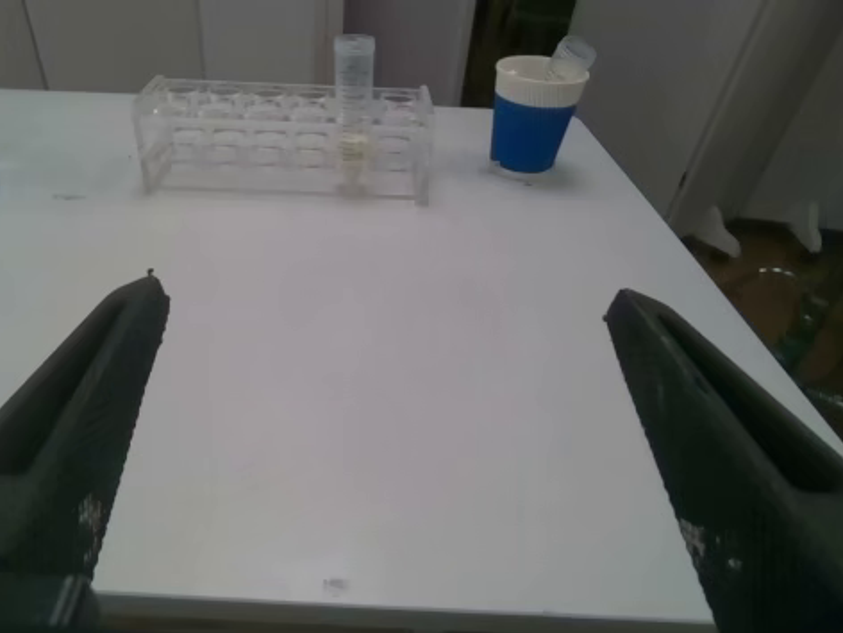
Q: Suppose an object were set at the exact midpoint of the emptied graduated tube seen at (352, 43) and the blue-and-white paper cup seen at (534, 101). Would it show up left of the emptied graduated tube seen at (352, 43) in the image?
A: no
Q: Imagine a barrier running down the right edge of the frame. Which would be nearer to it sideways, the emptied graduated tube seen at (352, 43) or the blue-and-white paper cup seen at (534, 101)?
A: the blue-and-white paper cup
